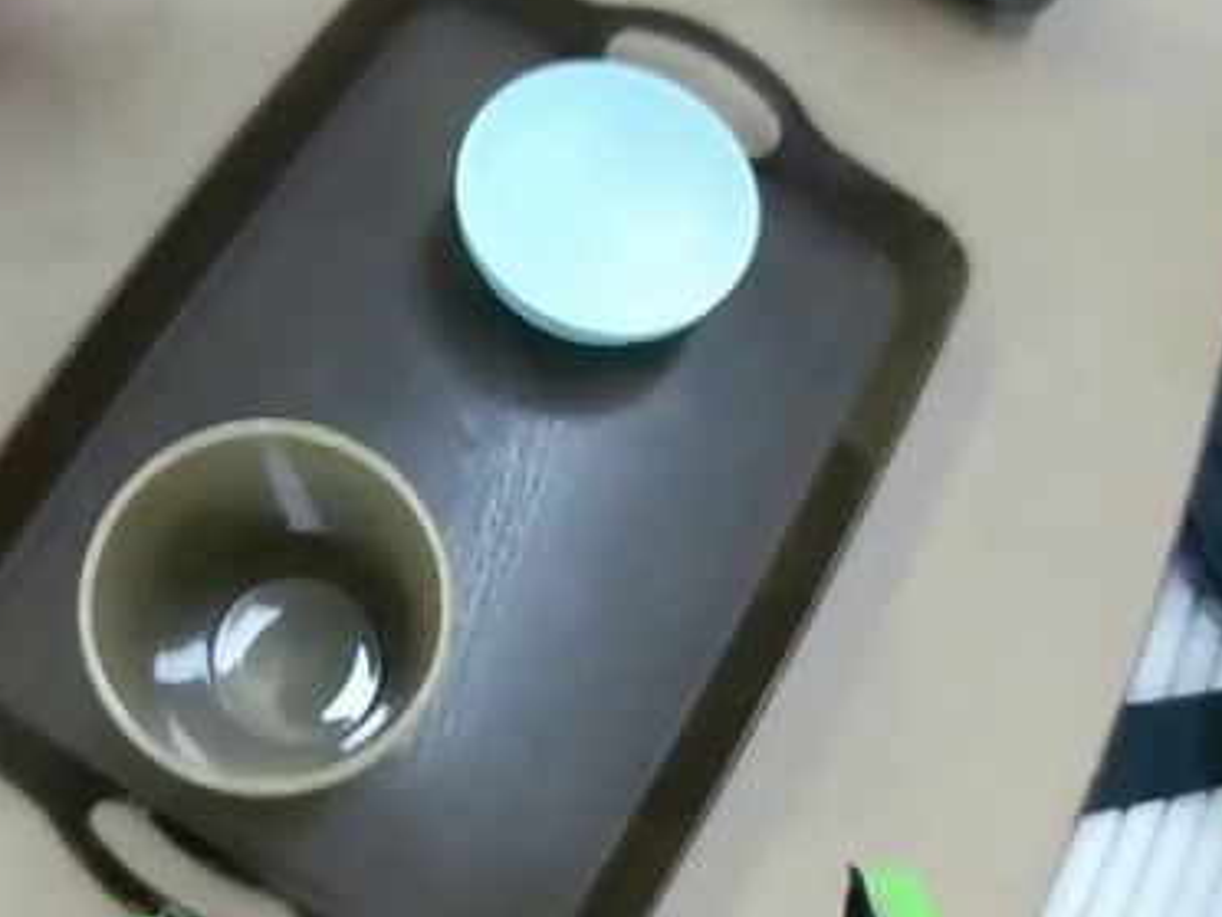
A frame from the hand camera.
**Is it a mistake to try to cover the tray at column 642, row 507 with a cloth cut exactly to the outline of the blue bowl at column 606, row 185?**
yes

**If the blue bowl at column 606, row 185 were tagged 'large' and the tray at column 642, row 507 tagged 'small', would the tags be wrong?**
yes

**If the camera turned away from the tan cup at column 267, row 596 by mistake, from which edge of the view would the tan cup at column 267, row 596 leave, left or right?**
left

